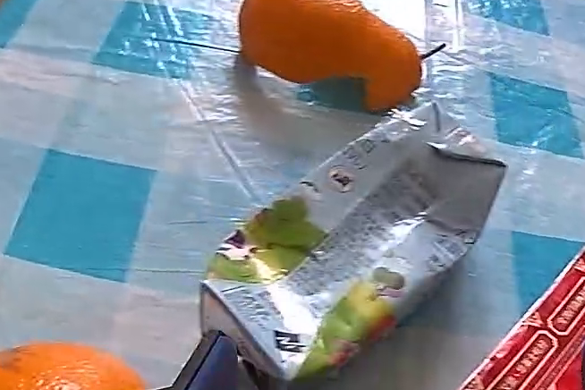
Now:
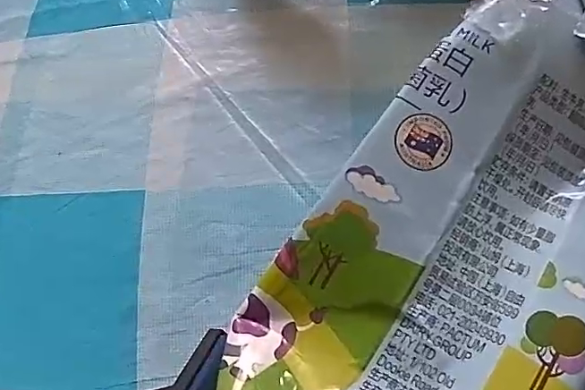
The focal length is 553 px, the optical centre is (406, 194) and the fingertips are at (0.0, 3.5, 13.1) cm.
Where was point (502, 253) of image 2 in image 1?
[368, 239]
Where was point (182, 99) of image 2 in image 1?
[188, 127]
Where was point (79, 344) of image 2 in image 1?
[93, 242]
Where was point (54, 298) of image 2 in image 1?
[84, 214]
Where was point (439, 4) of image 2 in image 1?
[349, 112]
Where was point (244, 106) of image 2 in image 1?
[225, 140]
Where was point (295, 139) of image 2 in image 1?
[251, 163]
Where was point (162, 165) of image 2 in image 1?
[169, 159]
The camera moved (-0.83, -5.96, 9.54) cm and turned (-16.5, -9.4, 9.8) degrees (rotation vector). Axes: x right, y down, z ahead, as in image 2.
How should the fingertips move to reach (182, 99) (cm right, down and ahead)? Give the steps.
Match in image 1: (188, 127)
Lens distortion: large, but it has little effect on this depth
Without the rotation = (188, 127) rotated by (16.5, 9.4, -9.8) degrees = (254, -4)
Disparity in y = -4 − 99 = -103 px
Pixels from centre = -4 − 194 = -198 px
Depth = (focal length × move down − pixels from centre × move ahead) / disparity = (553 × (-5.96) − (-198) × 9.54) / (-103) = (-3295.88 − (-1888.92)) / (-103) = -1406.96 / (-103) = 13.7 cm
Right of the camera ≈ -6.0 cm
Down from the camera ≈ -2.5 cm
From the fingertips = (right, down, depth) − fingertips = (-6.0, -2.5, 13.7) − (0.0, 3.5, 13.1) = (-6.0, -6.0, 0.6) cm
Would closing now pinch that exact spot? no
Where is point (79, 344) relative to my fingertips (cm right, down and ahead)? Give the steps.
Match in image 1: (93, 242)
Lens distortion: large, but it has little effect on this depth
Without the rotation = (93, 242) rotated by (16.5, 9.4, -9.8) degrees = (201, 126)
Disparity in y = 126 − 344 = -218 px
Pixels from centre = 126 − 194 = -68 px
Depth = (focal length × move down − pixels from centre × move ahead) / disparity = (553 × (-5.96) − (-68) × 9.54) / (-218) = (-3295.88 − (-648.72)) / (-218) = -2647.16 / (-218) = 12.1 cm
Right of the camera ≈ -8.4 cm
Down from the camera ≈ 3.9 cm
From the fingertips = (right, down, depth) − fingertips = (-8.4, 3.9, 12.1) − (0.0, 3.5, 13.1) = (-8.4, 0.4, -1.0) cm
Would closing now pinch that exact spot? no
